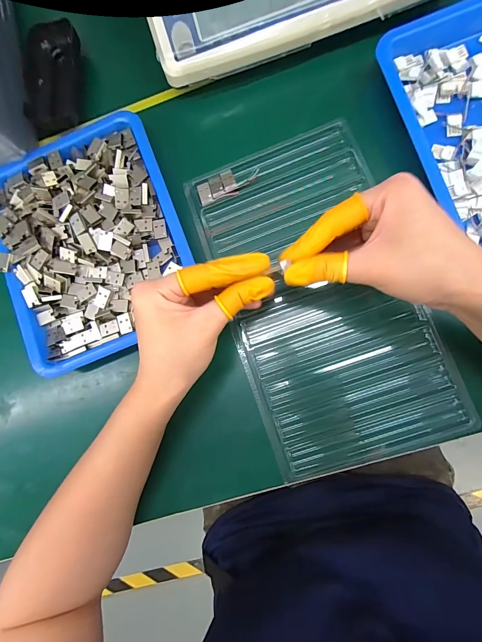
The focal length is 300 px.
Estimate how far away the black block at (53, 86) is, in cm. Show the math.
Opposite edges: (49, 21), (55, 134)
Physical size ≈ 11.8 cm
Apparent size = √((55 - 49)² + (134 - 21)²) = 113 px
Depth = focal length · physical size / apparent size = 300 · 11.8 / 113 = 31.3 cm
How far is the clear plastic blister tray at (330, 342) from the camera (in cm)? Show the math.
Opposite edges: (258, 151), (386, 459)
Physical size ≈ 30.1 cm
Apparent size = √((386 - 258)² + (459 - 151)²) = 334 px
Depth = focal length · physical size / apparent size = 300 · 30.1 / 334 = 27.0 cm
